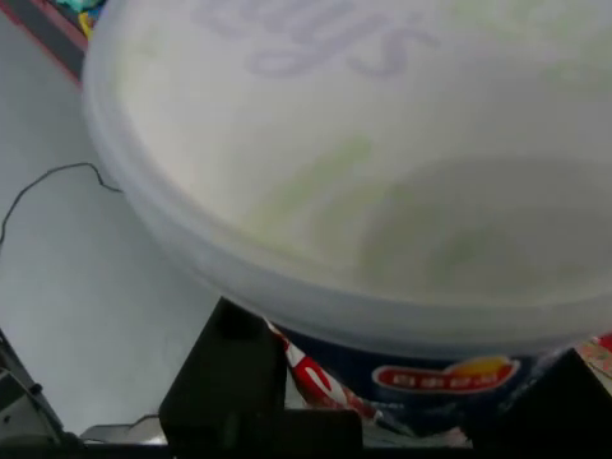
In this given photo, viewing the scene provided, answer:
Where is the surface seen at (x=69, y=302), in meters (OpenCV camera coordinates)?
(-0.742, 0.231, 1.361)

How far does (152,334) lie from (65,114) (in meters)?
0.980

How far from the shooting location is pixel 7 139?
5.379 ft

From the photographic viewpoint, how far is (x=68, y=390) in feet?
4.078

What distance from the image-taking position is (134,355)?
4.160 feet

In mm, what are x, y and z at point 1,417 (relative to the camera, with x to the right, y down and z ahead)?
(-309, 192, 445)

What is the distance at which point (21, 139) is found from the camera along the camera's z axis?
1637mm

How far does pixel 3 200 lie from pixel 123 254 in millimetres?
510

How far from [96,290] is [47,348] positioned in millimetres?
210

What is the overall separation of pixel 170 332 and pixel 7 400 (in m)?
0.853

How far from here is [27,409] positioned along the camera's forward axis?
18.03 inches

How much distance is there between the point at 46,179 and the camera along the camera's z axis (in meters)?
1.561

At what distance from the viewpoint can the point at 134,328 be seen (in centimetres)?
130.4

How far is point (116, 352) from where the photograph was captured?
1278mm

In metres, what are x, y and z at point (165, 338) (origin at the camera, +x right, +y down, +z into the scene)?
(-0.420, 0.326, 1.278)

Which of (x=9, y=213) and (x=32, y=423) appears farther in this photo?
(x=9, y=213)

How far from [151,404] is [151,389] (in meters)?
0.042

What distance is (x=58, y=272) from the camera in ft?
4.618

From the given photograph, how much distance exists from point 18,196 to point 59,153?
20.5 centimetres
